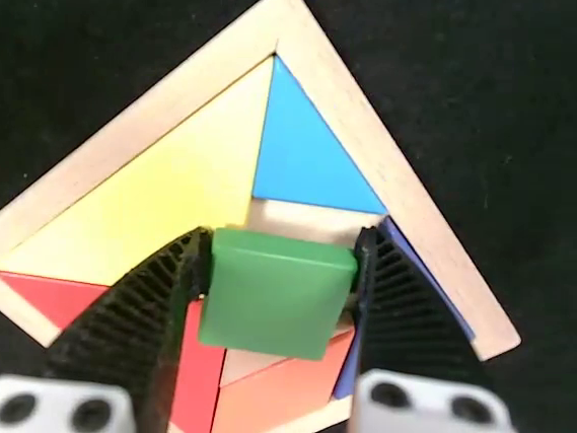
Query: Determine whether the green square is wider than 0.02 metres.
A. No B. Yes
Result: B.
Query: Tell me the distance from the camera to the tray.
A. 0.04 metres B. 0.11 metres C. 0.06 metres D. 0.02 metres
Result: B.
